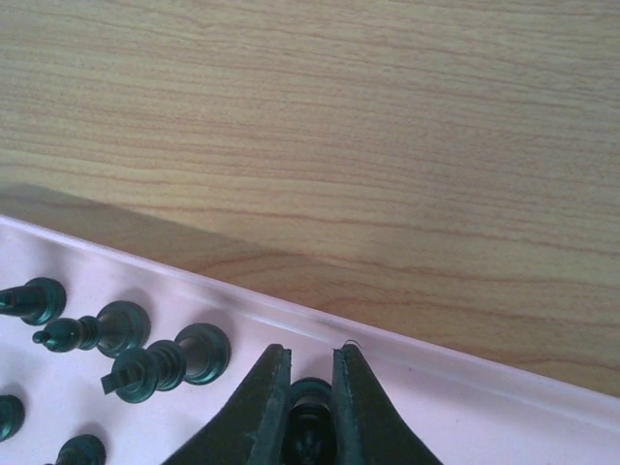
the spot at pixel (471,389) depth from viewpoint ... 11.0 cm
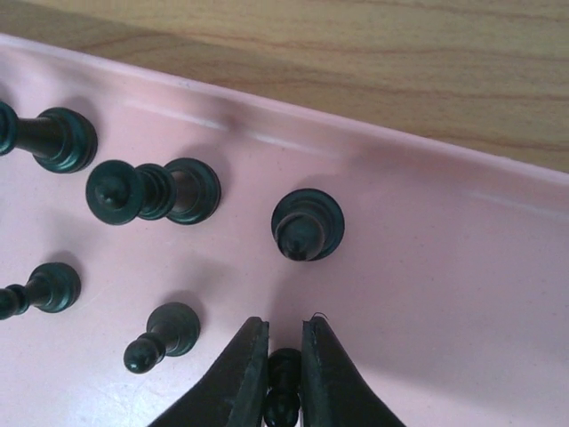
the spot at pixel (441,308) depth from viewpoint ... 9.4 cm
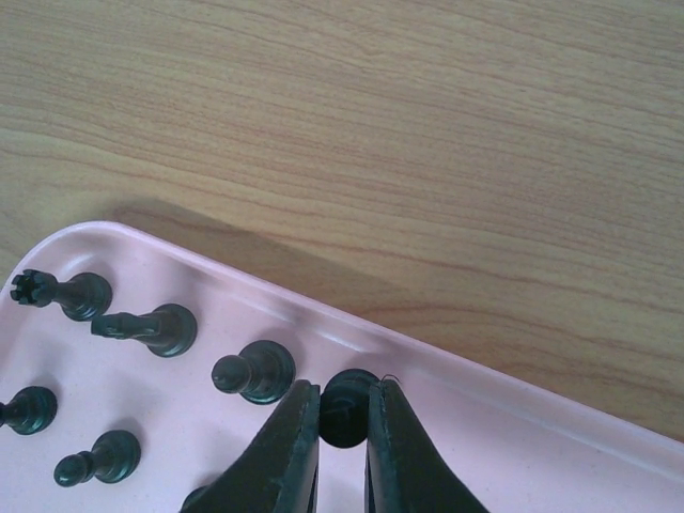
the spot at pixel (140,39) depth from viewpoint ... 17.9 cm
